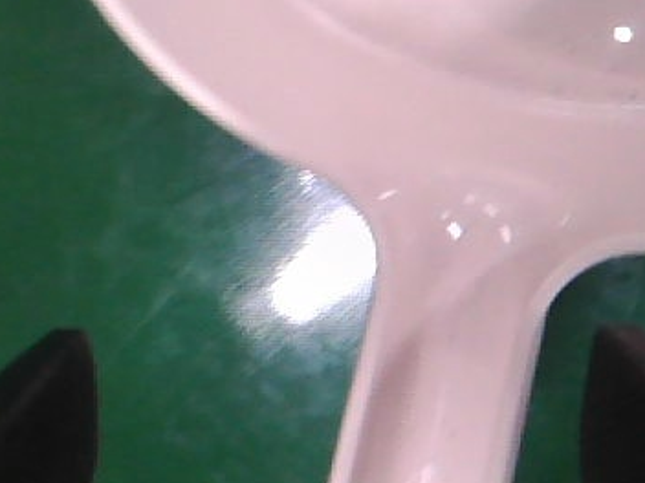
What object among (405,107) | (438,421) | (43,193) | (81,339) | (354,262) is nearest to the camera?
(81,339)

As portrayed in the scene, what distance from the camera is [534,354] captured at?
0.148m

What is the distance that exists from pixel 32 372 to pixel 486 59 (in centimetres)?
13.5

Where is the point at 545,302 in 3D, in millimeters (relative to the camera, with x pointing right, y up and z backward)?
(36, -10, -146)

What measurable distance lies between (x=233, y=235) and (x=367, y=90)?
0.073m

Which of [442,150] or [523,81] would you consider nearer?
[442,150]

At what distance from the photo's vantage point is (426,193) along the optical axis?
0.521ft

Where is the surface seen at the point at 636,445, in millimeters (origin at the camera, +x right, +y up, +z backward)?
(37, -24, -107)

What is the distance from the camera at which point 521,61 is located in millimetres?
203

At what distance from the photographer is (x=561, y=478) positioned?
0.758 feet

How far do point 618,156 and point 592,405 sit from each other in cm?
4.9

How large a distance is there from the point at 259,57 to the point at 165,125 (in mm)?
69

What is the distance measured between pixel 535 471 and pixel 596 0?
117 mm

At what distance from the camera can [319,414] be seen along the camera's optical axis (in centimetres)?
24.9

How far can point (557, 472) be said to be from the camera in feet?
0.757

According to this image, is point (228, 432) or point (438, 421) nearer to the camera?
point (438, 421)

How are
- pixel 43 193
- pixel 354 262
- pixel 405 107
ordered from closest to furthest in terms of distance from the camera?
pixel 405 107
pixel 354 262
pixel 43 193

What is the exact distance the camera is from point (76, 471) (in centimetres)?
11.4

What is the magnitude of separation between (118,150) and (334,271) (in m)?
0.068

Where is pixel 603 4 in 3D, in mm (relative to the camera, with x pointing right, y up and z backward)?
(62, 52, -195)

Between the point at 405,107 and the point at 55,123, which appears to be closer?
the point at 405,107

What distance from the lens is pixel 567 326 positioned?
0.722ft

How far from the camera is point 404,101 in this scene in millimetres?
186
